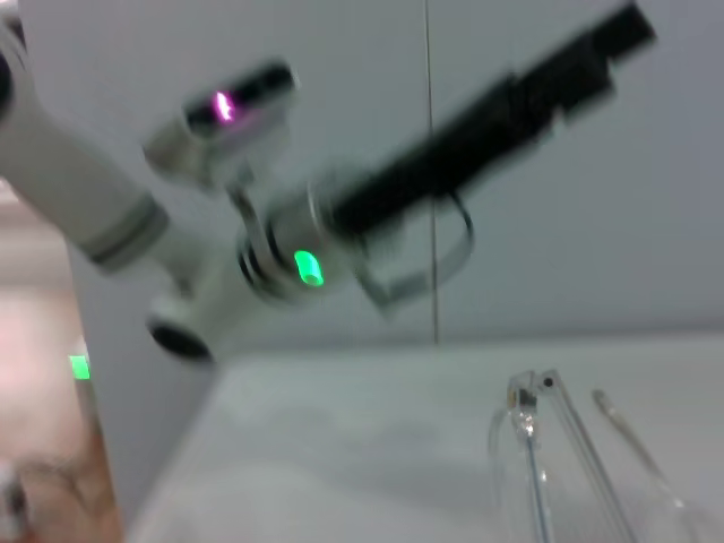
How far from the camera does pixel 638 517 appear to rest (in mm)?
449

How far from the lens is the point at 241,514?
18.86 inches

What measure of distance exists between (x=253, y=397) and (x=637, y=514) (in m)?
0.364

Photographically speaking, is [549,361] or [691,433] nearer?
[691,433]

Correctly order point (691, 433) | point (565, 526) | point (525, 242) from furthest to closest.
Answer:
1. point (525, 242)
2. point (691, 433)
3. point (565, 526)

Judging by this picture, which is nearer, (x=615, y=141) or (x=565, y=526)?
(x=565, y=526)

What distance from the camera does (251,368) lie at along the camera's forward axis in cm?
73.6

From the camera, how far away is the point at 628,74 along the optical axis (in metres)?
0.653

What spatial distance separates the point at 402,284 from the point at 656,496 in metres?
0.322

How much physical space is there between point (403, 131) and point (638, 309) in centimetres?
30.6

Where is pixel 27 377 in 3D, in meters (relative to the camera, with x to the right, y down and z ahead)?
(-1.153, 0.352, 2.333)

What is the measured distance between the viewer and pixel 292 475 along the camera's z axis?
0.525m

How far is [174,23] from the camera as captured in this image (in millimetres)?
644

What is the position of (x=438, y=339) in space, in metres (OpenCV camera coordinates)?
(0.073, 0.072, 0.730)

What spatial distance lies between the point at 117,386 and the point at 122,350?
0.143 feet

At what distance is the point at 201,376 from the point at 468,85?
0.409 meters

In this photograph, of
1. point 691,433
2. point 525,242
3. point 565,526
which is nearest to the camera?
point 565,526

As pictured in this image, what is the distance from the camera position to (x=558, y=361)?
0.713 m

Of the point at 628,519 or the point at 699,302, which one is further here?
the point at 699,302

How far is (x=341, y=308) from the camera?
2.358 ft

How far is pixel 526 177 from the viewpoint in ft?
2.230

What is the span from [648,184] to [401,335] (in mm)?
290

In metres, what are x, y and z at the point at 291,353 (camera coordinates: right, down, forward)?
(-0.084, 0.087, 0.736)
